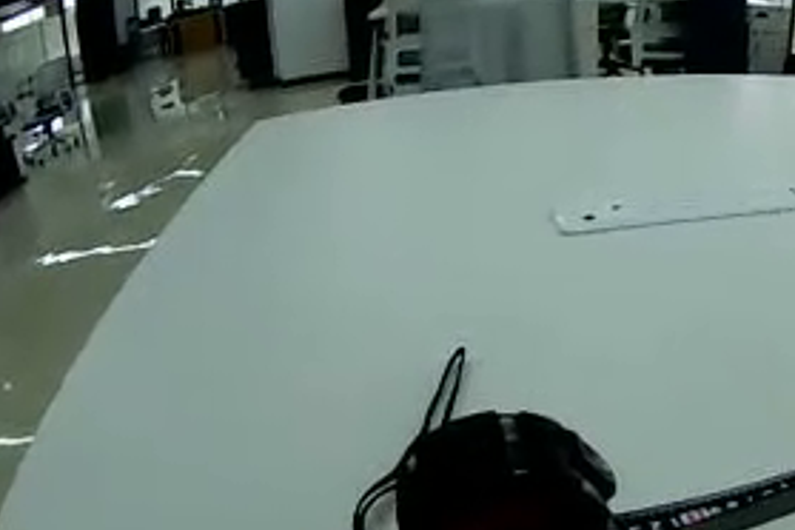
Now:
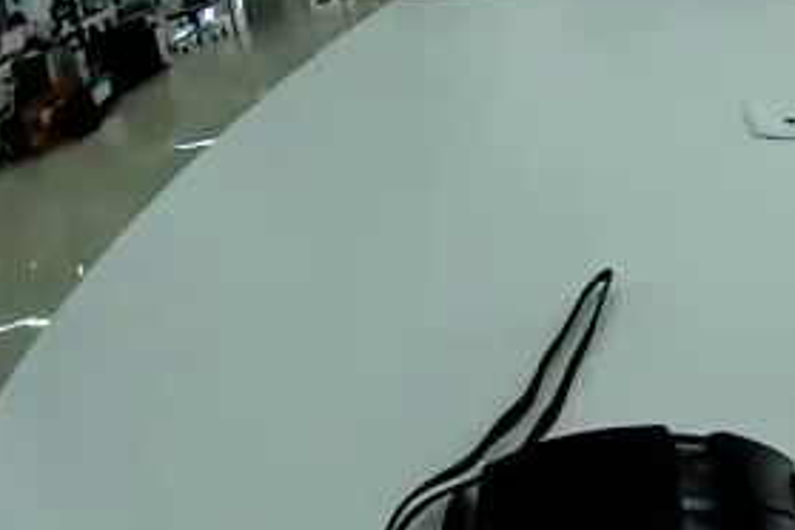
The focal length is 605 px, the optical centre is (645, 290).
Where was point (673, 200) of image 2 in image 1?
[502, 295]
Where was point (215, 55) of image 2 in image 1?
[68, 166]
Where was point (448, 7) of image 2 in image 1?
[301, 131]
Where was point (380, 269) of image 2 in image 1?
[303, 367]
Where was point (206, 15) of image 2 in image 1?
[58, 124]
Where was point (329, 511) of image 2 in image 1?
[307, 525]
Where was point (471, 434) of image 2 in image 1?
[390, 465]
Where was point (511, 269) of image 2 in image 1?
[395, 358]
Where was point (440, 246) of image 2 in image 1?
[342, 347]
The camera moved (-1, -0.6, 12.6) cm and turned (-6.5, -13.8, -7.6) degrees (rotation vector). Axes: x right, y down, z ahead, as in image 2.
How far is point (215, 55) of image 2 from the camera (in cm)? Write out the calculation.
Same point in image 1: (68, 166)
Lens distortion: too large to triangulate
Depth by eye: about 344.9 cm
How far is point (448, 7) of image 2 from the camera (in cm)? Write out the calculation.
Same point in image 1: (301, 131)
Lens distortion: too large to triangulate
Depth by eye: about 72.4 cm
